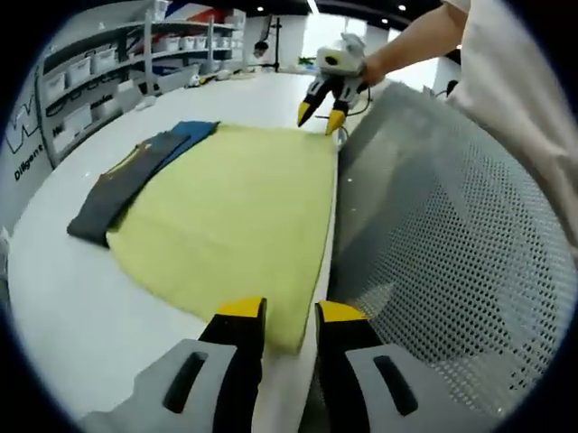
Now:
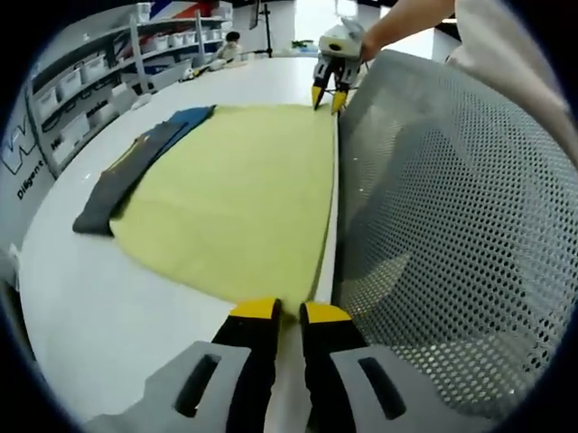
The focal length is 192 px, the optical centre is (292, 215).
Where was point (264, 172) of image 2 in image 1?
[263, 201]
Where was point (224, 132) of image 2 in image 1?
[226, 151]
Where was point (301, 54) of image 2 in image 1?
[306, 72]
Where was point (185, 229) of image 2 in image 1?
[183, 253]
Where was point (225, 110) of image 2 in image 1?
[228, 128]
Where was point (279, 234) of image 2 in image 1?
[275, 267]
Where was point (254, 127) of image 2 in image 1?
[256, 150]
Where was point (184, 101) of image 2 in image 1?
[189, 110]
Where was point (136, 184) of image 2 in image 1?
[135, 196]
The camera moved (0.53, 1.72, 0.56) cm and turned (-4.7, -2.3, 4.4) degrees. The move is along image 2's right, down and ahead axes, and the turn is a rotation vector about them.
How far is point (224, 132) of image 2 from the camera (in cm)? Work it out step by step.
Same point in image 1: (226, 151)
Lens distortion: too large to triangulate
Depth ≈ 28.3 cm
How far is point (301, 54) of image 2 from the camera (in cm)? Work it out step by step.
Same point in image 1: (306, 72)
Lens distortion: too large to triangulate
Depth ≈ 232.4 cm
